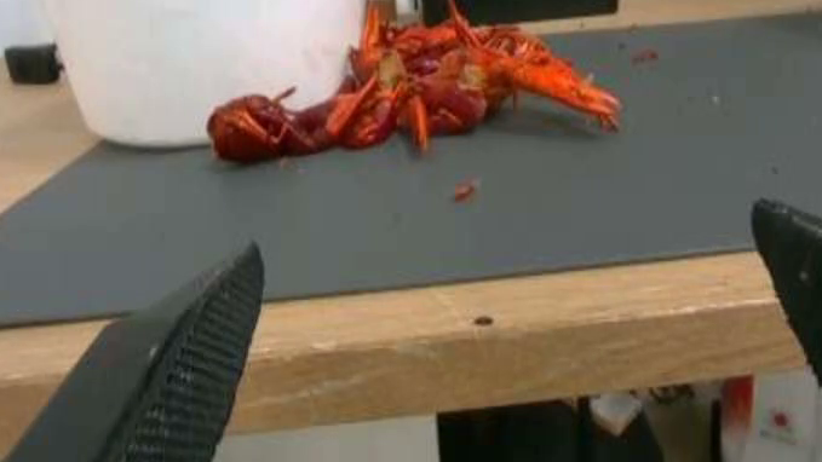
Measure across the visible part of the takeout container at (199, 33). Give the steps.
Actual span: about 18.4 cm
Endpoints: (58, 44), (361, 22)
Apparent span = sqrt((361 - 58)^2 + (44 - 22)^2) = 304 px
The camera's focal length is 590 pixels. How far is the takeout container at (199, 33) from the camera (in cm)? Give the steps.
Depth = focal length * actual span / apparent span = 590 * 18.4 / 304 = 35.7 cm
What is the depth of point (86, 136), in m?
0.405
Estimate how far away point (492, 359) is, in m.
0.194
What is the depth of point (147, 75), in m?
0.339
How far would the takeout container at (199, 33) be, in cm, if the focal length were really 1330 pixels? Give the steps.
Depth = focal length * actual span / apparent span = 1330 * 18.4 / 304 = 80.5 cm
